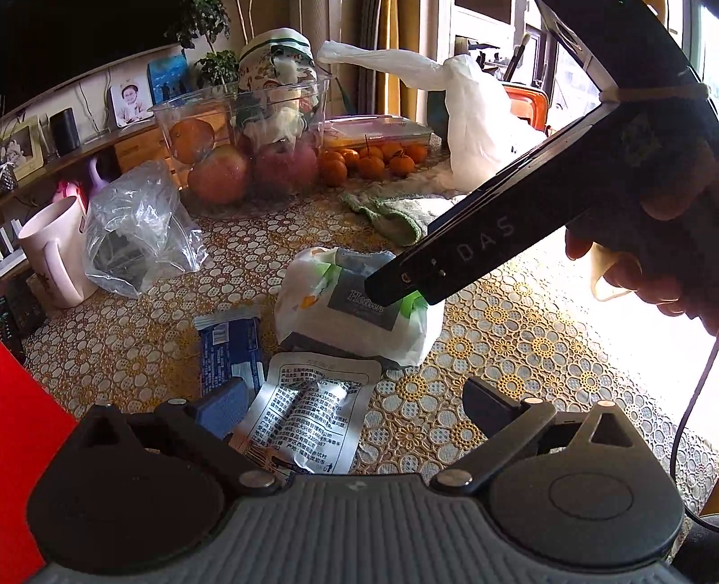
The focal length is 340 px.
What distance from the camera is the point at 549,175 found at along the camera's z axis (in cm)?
8.2

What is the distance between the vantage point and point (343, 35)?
1201 millimetres

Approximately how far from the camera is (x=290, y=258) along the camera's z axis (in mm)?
311

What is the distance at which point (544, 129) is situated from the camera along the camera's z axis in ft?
1.68

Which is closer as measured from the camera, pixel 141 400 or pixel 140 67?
pixel 141 400

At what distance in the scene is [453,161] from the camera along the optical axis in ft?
1.30

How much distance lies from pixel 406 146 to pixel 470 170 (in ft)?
0.48

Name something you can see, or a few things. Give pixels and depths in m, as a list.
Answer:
- silver printed sachet [305, 422]: 0.167 m
- tissue pack [354, 327]: 0.218 m
- blue packet [231, 348]: 0.211 m

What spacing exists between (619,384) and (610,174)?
0.645ft

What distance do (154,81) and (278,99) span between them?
1.48 meters

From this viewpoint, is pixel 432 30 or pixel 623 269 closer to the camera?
pixel 623 269

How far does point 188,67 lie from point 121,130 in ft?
1.50

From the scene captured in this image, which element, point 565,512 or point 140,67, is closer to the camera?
point 565,512

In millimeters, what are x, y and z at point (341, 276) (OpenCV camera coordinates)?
(-9, -15, 213)

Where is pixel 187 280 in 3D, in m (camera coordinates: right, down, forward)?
(-0.158, -0.018, 0.289)

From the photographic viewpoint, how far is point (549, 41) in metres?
1.76

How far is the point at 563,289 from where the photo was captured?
0.28 m

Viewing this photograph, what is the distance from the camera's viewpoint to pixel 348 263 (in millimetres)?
209
